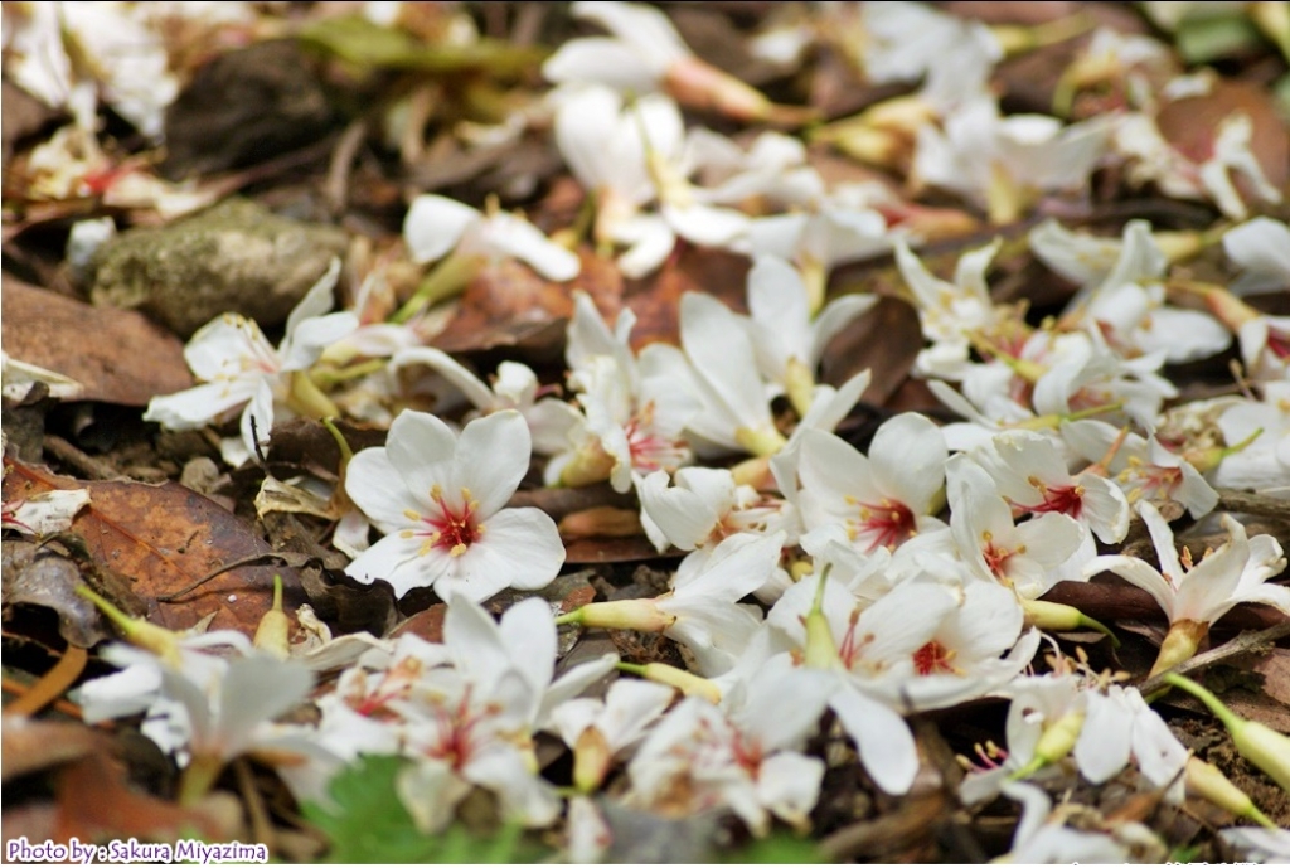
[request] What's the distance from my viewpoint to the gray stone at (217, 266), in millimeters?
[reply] That's 398 millimeters.
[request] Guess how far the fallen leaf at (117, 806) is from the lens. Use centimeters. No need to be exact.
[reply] Estimated at 29 centimeters.
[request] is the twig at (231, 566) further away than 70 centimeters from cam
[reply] No
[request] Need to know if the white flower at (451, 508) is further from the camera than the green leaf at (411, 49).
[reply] No
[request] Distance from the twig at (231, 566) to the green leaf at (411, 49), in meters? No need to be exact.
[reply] About 0.18 meters, straight-line.
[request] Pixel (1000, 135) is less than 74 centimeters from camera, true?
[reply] Yes
